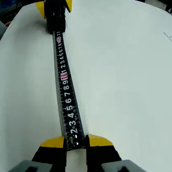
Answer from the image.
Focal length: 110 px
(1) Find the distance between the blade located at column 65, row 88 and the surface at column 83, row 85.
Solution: About 0.03 m.
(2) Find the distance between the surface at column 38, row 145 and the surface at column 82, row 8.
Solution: About 0.43 m.
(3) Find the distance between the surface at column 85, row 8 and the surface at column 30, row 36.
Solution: About 0.24 m.
